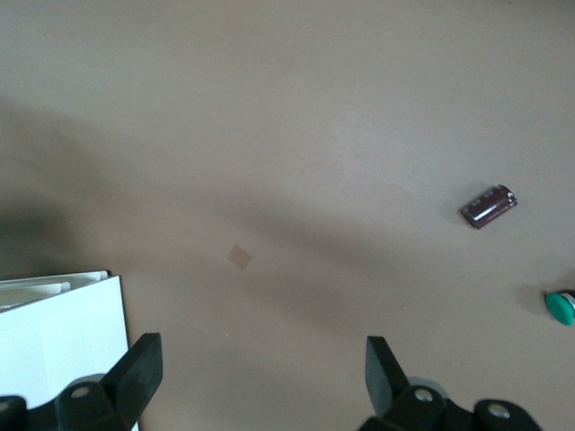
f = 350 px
Tell me the sideways distance I'd have to cover to line up with the green-capped button. (in cm) Positive means right. -> +32.2
I'd like the distance from the camera to the green-capped button. (in cm) -> 39.4
